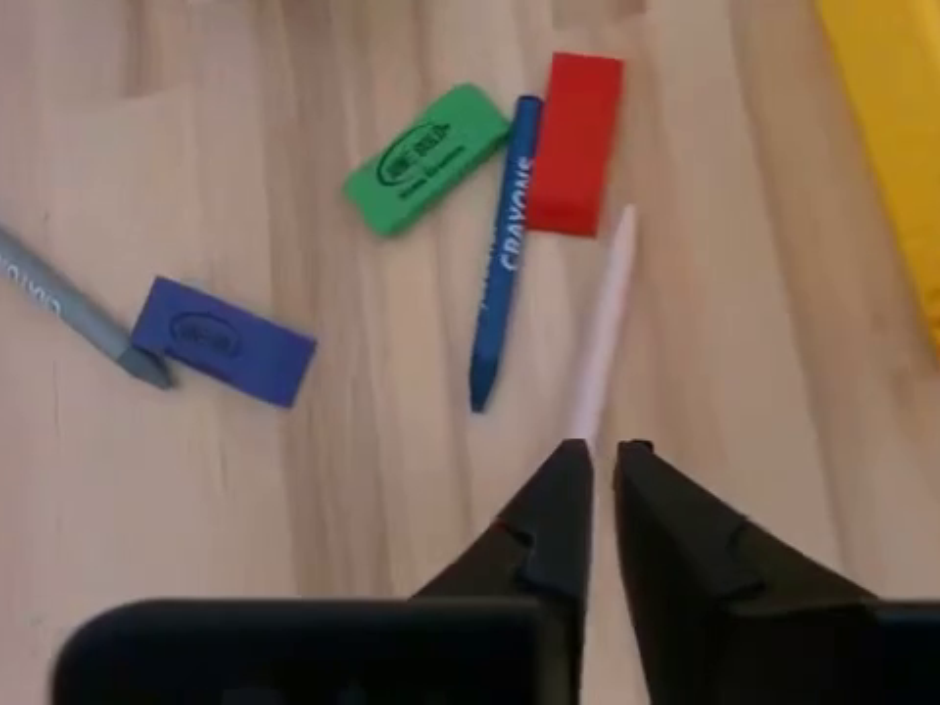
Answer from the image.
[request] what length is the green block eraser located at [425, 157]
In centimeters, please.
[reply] I'd put the green block eraser located at [425, 157] at 5.0 cm.
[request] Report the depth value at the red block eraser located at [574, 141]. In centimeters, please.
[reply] The depth is 17.9 cm.
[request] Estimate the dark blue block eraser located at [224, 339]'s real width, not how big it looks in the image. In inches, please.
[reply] Best guess: 0.8 in.
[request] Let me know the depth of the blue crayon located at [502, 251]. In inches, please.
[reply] Roughly 6.9 in.
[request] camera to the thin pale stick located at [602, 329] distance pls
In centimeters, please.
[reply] It's about 17.7 cm away.
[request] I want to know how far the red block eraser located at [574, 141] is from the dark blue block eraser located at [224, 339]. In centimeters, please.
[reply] Somewhere around 11.5 cm.
